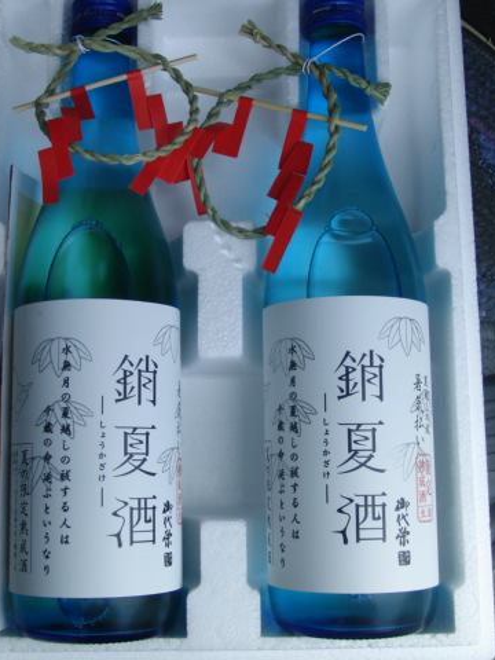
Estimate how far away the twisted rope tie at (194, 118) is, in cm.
41.7
